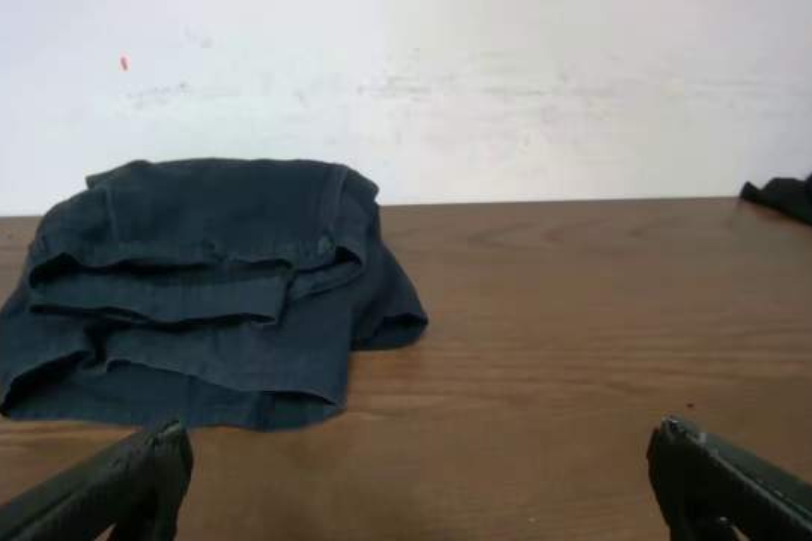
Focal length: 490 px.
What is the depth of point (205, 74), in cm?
51.4
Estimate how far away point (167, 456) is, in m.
0.087
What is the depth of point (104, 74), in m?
0.499
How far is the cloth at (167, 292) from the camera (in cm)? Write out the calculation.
Real span ~ 27.7 cm
Opposite edges: (15, 290), (416, 297)
Apparent span = sqrt((416 - 15)**2 + (297 - 290)**2) = 401 px
Depth = focal length * real span / apparent span = 490 * 27.7 / 401 = 33.8 cm
